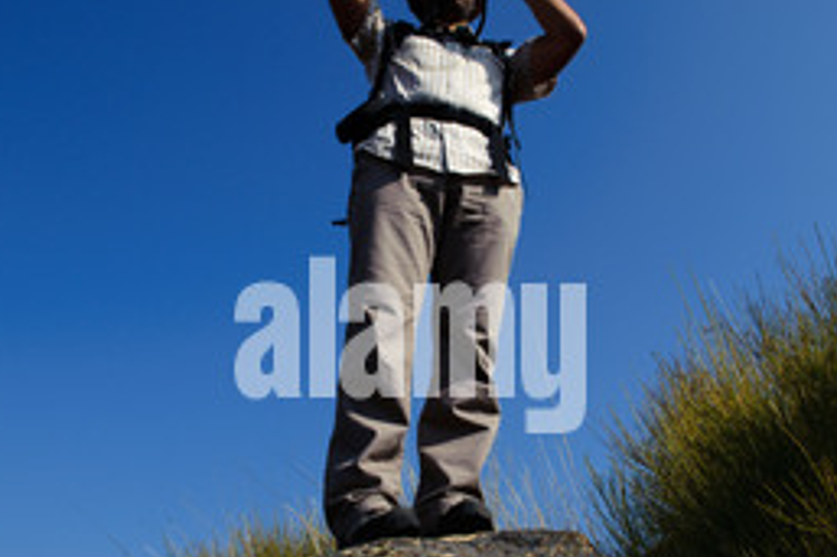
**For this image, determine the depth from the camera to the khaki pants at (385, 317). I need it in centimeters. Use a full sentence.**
The estimated depth of the khaki pants at (385, 317) from the camera is 363.6 centimeters.

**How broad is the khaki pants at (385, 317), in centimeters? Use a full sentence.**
The real-world width of the khaki pants at (385, 317) is close to 39.6 centimeters.

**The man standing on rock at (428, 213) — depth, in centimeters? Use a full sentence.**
The estimated depth of the man standing on rock at (428, 213) from the camera is 377.8 centimeters.

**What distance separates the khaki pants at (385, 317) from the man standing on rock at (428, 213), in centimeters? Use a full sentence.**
The man standing on rock at (428, 213) lies at a distance from the khaki pants at (385, 317) of about 34.7 centimeters.

